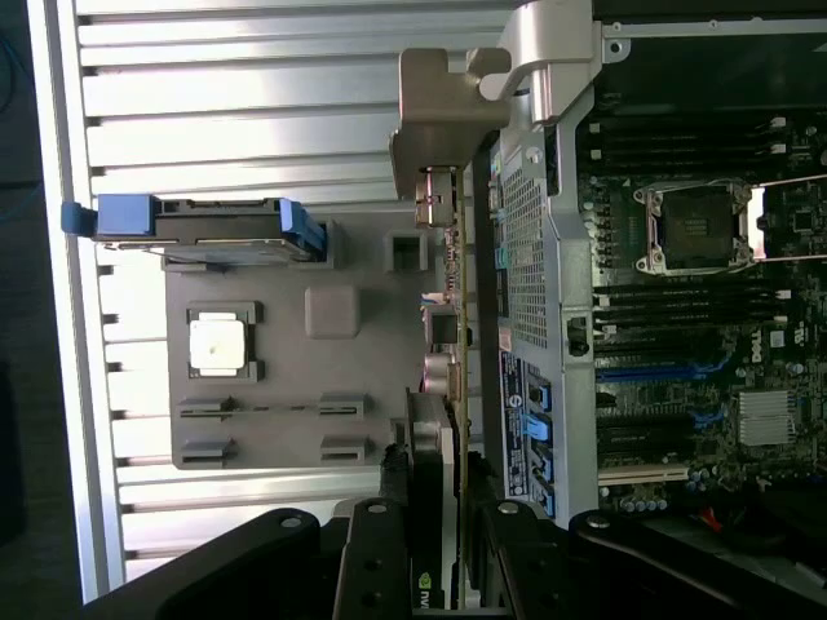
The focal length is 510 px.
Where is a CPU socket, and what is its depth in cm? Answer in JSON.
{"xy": [695, 220], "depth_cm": 40.8}
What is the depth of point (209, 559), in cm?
8.6
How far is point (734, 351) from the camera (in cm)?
41.7
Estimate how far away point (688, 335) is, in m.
0.413
